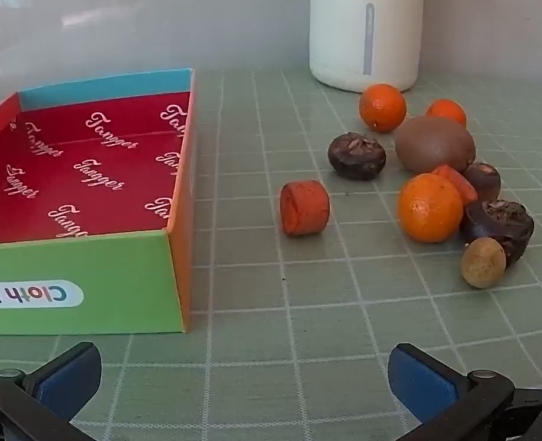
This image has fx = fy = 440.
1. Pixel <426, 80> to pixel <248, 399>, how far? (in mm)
About 471 mm.
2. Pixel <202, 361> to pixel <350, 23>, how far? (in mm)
About 375 mm.
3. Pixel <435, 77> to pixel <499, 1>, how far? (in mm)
About 174 mm.
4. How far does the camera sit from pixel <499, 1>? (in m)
About 0.511 m.
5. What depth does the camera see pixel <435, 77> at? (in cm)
About 52.1 cm.
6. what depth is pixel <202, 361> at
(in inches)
About 7.1 in.
